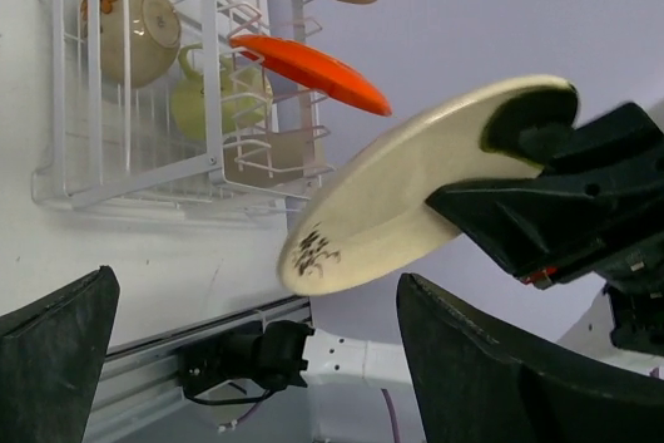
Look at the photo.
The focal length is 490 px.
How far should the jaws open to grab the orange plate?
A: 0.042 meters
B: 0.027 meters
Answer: B: 0.027 meters
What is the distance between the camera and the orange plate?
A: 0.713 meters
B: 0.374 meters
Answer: B: 0.374 meters
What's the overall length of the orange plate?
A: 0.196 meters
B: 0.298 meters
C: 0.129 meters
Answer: C: 0.129 meters
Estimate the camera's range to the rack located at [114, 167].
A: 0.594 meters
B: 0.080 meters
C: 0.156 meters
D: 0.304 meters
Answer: A: 0.594 meters
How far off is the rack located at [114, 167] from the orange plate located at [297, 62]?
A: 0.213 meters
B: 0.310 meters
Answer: B: 0.310 meters
